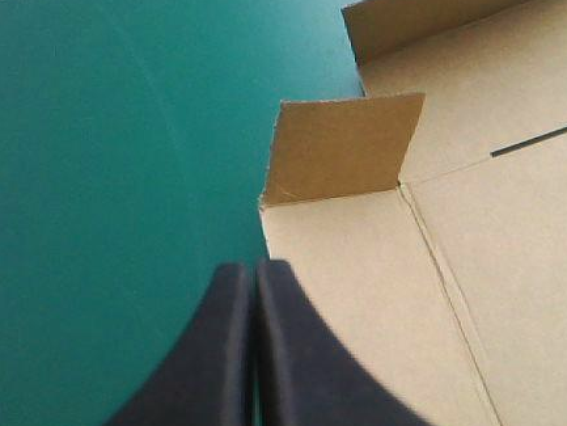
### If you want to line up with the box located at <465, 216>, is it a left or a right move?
right

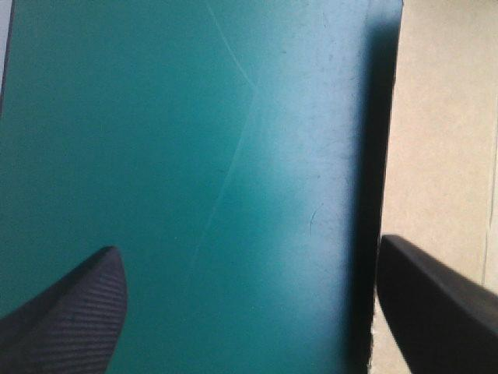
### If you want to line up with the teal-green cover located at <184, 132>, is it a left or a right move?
left

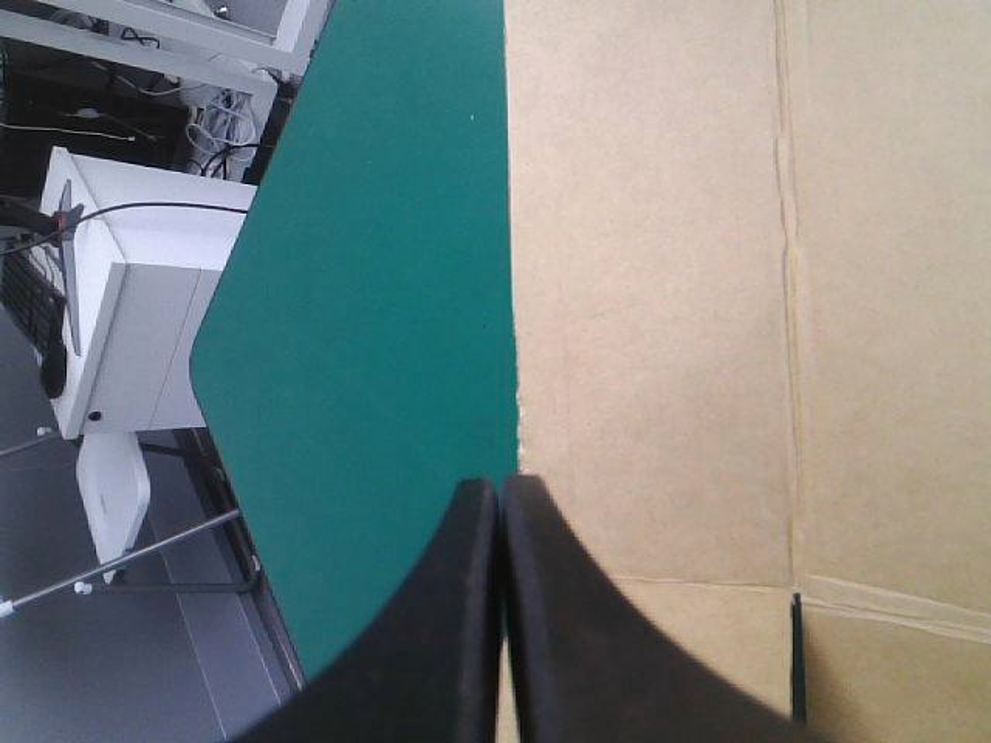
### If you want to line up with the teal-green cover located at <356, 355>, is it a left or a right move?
left

